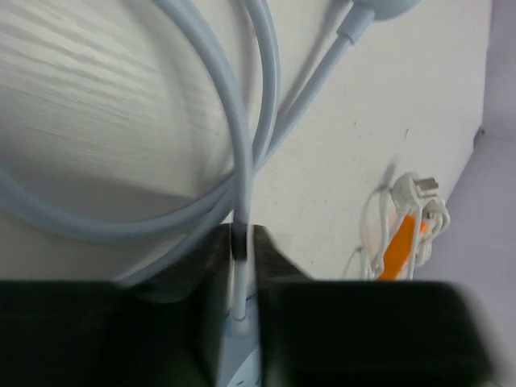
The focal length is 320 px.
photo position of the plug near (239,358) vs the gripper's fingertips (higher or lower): lower
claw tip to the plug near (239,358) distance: 5.8 centimeters
